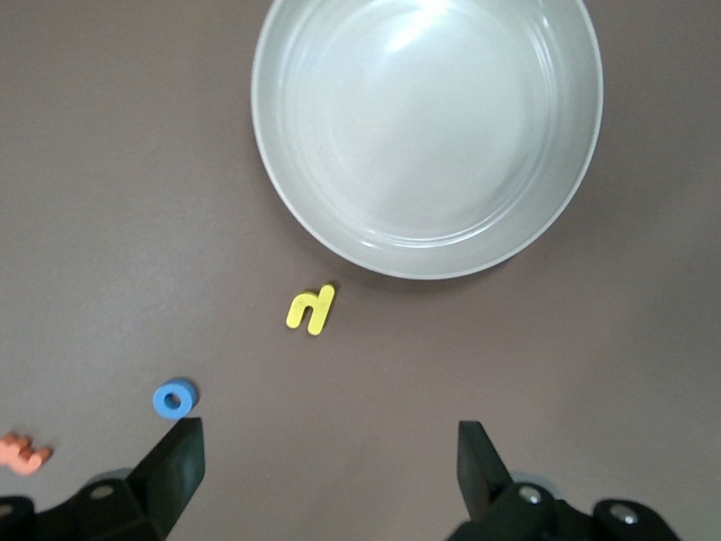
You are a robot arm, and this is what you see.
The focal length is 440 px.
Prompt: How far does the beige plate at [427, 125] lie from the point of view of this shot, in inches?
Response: Around 10.4 inches

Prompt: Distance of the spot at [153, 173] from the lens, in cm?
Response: Around 26.3 centimetres

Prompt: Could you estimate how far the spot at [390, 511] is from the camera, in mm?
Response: Around 313 millimetres

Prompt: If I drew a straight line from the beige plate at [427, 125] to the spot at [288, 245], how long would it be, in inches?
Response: Around 4.4 inches

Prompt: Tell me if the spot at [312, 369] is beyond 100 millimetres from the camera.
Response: Yes

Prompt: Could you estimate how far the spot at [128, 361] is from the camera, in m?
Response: Around 0.282 metres

